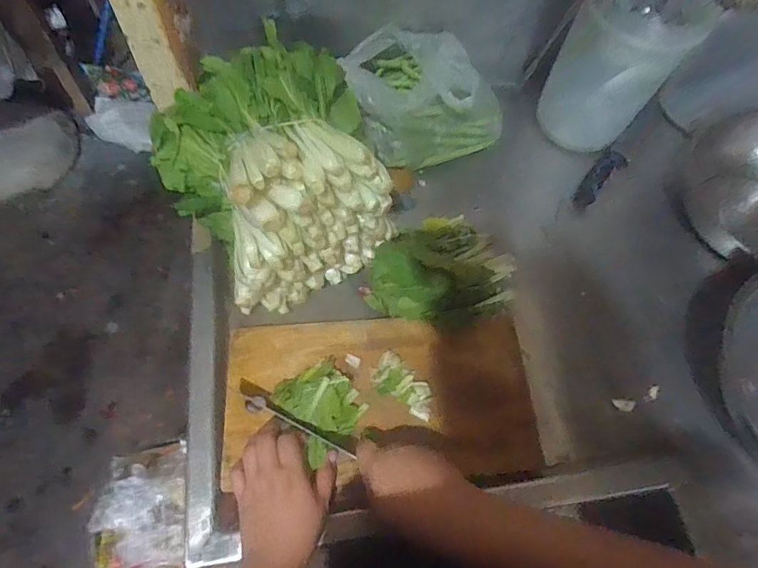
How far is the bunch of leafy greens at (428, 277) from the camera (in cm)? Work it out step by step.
Opposite edges: (368, 271), (515, 270)
Actual span ~ 18.3 cm
Span in the image = sqrt((515 - 368)**2 + (271 - 270)**2) = 147 px
Focal length ~ 460 px
Distance from the camera = focal length * actual span / span in the image = 460 * 18.3 / 147 = 57.3 cm
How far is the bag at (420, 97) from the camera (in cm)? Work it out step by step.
Opposite edges: (391, 25), (441, 164)
Actual span ~ 21.6 cm
Span in the image = sqrt((441 - 391)**2 + (164 - 25)**2) = 148 px
Distance from the camera = focal length * actual span / span in the image = 460 * 21.6 / 148 = 67.1 cm
